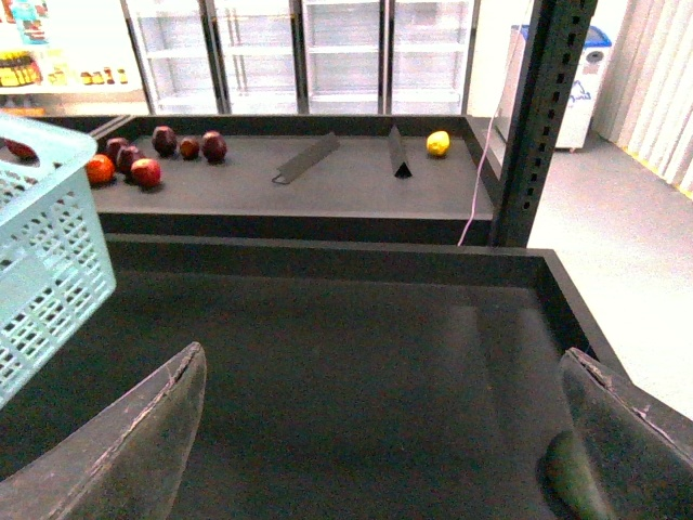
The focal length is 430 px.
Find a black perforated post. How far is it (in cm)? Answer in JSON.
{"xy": [559, 26], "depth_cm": 57.2}
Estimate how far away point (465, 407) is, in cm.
56.3
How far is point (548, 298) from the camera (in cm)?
70.4
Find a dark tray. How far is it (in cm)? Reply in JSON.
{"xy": [383, 385], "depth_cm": 59.8}
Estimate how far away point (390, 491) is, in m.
0.47
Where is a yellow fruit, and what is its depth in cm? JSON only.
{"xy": [439, 140], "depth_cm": 129.2}
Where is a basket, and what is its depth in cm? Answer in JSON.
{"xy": [56, 271], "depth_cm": 42.2}
